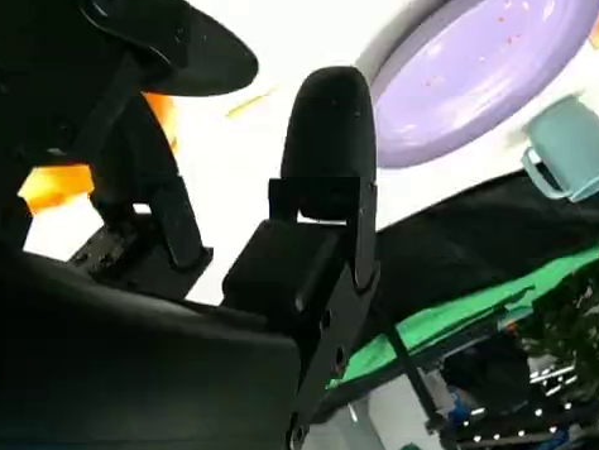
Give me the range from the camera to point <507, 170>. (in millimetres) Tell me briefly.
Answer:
The camera is 672 millimeters from point <507, 170>.
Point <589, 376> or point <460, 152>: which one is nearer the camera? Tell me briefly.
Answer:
Looks like point <460, 152>.
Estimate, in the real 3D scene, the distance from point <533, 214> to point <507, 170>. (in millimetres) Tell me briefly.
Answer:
~450 millimeters
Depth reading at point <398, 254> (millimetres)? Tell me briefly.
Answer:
I'd say 1002 millimeters.
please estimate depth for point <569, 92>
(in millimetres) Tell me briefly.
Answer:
521 millimeters, roughly.
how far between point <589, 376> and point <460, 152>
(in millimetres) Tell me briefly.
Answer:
The distance is about 4232 millimeters.
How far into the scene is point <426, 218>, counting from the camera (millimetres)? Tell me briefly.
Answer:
The depth is 1042 millimeters.
